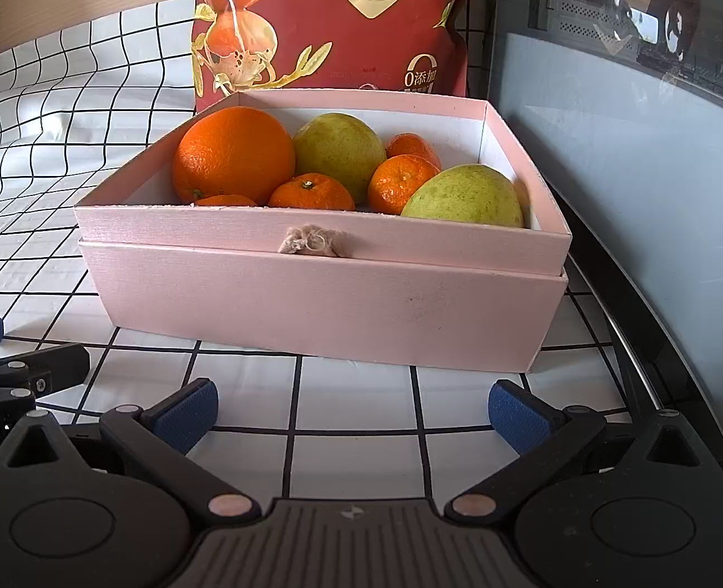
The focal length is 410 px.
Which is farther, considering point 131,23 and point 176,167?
point 131,23

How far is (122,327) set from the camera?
0.179 metres

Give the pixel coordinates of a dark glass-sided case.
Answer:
(653, 134)

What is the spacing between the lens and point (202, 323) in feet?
0.553

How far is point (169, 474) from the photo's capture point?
0.061 meters

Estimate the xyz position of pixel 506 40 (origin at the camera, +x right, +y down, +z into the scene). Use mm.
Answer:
(121, -207, 280)

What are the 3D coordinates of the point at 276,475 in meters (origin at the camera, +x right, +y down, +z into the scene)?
(-0.029, 0.062, 0.131)

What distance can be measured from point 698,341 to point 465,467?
0.313 feet

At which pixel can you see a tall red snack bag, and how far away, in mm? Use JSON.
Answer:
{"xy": [337, 0], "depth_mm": 246}

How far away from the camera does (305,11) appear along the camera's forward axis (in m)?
0.254

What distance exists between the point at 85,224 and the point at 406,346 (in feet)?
0.468

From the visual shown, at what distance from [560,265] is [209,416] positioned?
0.127m

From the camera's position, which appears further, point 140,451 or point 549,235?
point 549,235

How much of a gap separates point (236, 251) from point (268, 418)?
0.063 m

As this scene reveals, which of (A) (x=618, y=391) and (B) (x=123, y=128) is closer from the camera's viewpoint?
(A) (x=618, y=391)

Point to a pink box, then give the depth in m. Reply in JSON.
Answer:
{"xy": [325, 294], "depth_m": 0.150}

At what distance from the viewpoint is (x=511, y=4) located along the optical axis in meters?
0.274

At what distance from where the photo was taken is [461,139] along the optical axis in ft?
0.954

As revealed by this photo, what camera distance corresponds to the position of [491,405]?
0.139 meters

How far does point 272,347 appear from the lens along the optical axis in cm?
17.3
